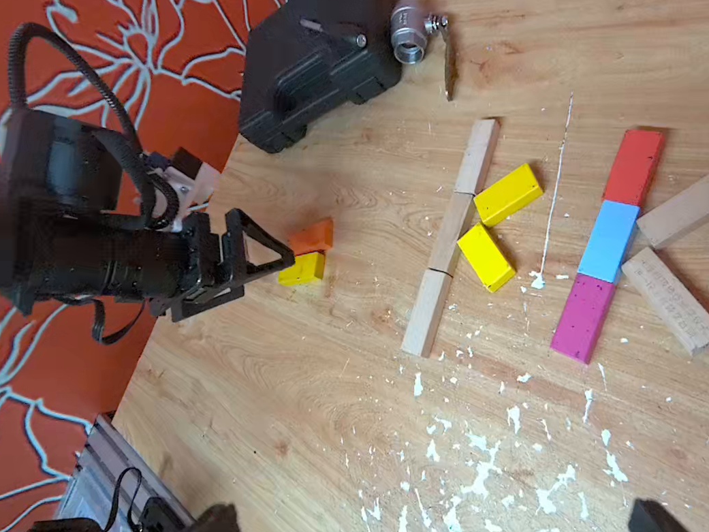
**I'm trying to tell which is farther from the camera, the spot at 131,232 or the spot at 198,189.**
Between the spot at 131,232 and the spot at 198,189, the object deeper in the scene is the spot at 198,189.

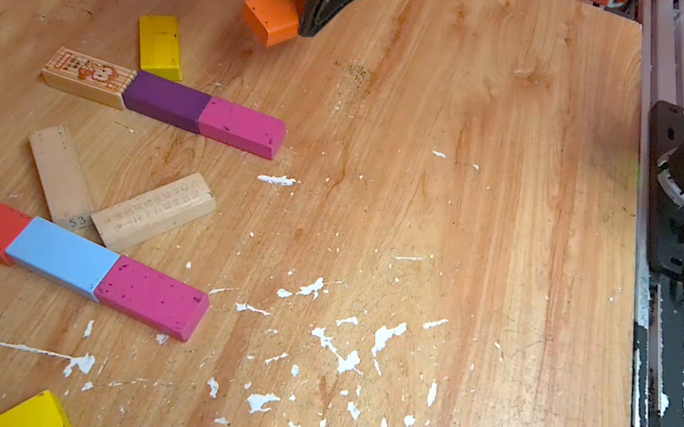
**I'm trying to tell which is farther from the camera, the spot at 482,275 or the spot at 234,375.**
Between the spot at 482,275 and the spot at 234,375, the object deeper in the scene is the spot at 482,275.

